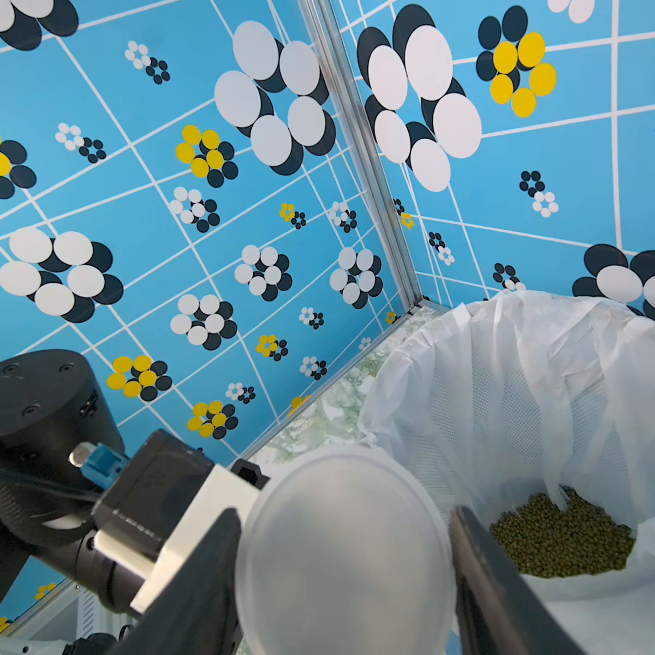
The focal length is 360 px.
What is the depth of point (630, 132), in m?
0.41
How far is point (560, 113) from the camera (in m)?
0.45
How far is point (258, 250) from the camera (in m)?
0.69
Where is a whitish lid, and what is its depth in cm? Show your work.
Location: (342, 566)
Edge pixels: (238, 550), (450, 550)
Size in pixels = 450 - 238 = 212 px
Actual size ~ 5.0 cm
Depth = focal length * actual size / size in pixels = 360 * 5.0 / 212 = 8.5 cm
